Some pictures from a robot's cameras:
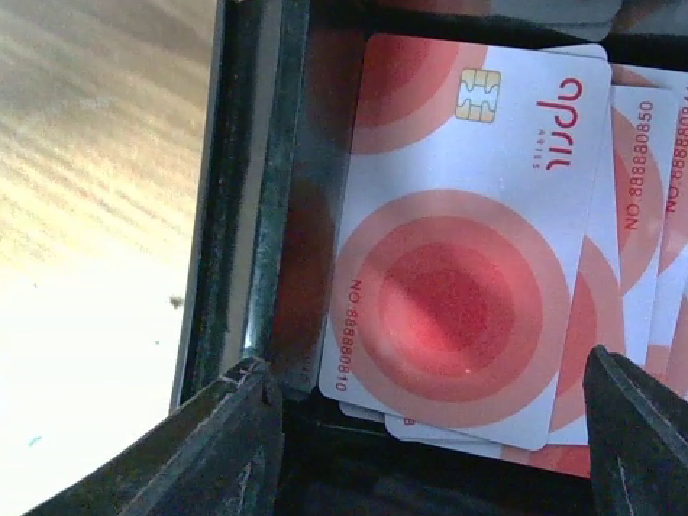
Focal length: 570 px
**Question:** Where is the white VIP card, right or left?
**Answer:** right

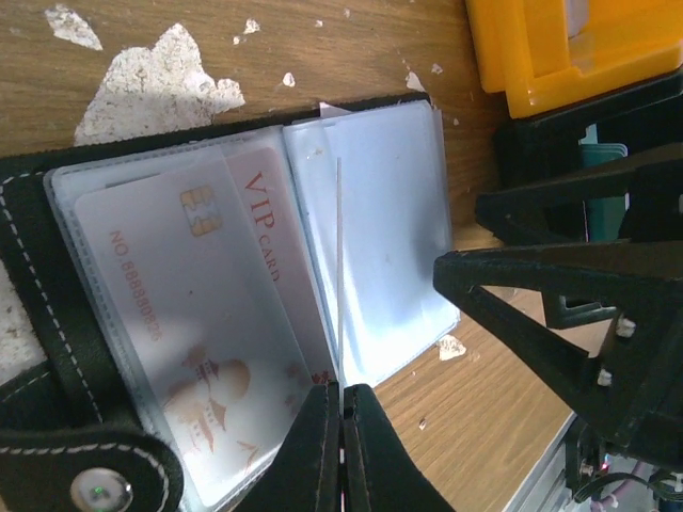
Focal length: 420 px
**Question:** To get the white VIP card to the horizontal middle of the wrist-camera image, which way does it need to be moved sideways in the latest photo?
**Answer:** right

